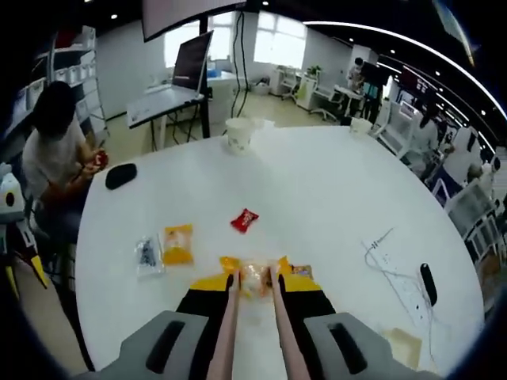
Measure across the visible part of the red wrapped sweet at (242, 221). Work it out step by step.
Real span ~ 4.0 cm
Edges: (236, 229), (251, 212)
Span in the image = sqrt((251 - 236)**2 + (229 - 212)**2) = 23 px
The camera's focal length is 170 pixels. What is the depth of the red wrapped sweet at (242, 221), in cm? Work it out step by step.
Depth = focal length * real span / span in the image = 170 * 4.0 / 23 = 29.6 cm
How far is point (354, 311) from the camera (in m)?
0.187
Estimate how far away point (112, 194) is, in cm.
30.2
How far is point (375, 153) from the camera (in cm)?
57.1
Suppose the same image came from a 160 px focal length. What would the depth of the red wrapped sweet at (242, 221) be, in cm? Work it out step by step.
Depth = focal length * real span / span in the image = 160 * 4.0 / 23 = 27.8 cm
